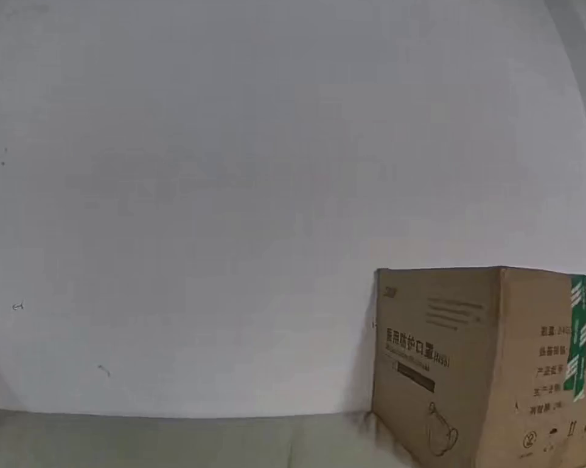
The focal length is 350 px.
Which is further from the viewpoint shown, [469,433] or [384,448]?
[384,448]

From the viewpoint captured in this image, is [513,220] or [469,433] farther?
[513,220]

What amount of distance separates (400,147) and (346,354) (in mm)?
753

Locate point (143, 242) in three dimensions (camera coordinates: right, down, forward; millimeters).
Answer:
(-470, 12, 1033)

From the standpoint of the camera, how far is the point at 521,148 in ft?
4.285

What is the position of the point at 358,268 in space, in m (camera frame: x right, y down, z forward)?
(0.217, 0.111, 1.136)

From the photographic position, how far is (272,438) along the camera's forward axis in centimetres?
84.4

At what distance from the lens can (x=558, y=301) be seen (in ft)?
1.892

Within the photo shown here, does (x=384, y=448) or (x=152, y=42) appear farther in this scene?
(x=152, y=42)

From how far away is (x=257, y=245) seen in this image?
3.580 ft

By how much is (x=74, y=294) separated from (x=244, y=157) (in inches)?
28.41

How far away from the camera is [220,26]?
116.8cm

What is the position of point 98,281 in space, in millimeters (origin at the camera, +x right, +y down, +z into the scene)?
(-627, 129, 992)

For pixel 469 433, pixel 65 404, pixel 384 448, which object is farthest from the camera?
pixel 65 404

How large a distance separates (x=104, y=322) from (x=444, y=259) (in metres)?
1.191

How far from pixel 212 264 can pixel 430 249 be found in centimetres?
75.3

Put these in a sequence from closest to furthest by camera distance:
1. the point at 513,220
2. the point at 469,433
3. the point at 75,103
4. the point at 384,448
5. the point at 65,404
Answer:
the point at 469,433
the point at 384,448
the point at 65,404
the point at 75,103
the point at 513,220

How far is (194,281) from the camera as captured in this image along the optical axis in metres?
1.044

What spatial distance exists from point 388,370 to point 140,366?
799 mm

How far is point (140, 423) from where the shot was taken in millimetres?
890

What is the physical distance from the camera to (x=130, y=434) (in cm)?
80.5

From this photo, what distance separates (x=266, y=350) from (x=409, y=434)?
0.512 metres

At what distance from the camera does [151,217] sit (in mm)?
1047
